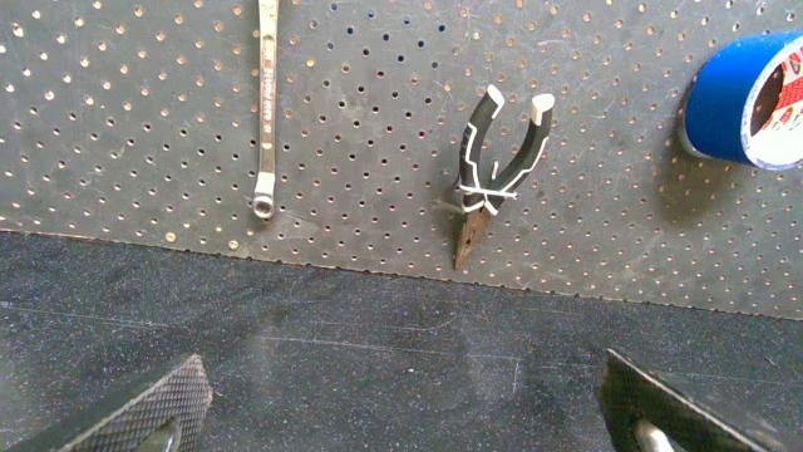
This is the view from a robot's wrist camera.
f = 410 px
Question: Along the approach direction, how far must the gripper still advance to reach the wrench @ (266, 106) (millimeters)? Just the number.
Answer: 234

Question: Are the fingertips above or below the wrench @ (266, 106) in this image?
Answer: below

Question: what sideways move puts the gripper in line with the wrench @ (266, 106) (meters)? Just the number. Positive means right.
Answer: -0.110

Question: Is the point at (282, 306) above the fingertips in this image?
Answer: yes

